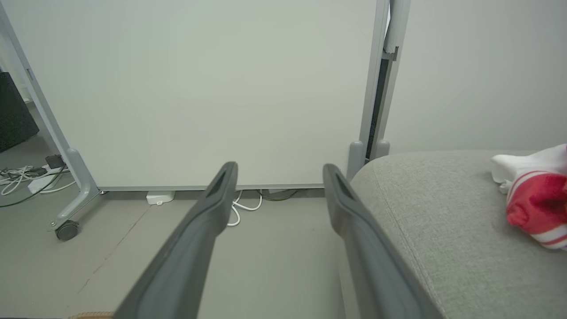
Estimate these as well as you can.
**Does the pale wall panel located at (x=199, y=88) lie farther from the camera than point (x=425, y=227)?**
Yes

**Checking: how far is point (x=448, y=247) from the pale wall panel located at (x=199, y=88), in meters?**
0.631 m

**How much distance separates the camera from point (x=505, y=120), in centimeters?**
61.0 cm

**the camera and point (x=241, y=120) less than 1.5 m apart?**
Yes

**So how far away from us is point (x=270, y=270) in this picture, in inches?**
22.7 in

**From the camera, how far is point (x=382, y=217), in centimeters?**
28.5 cm

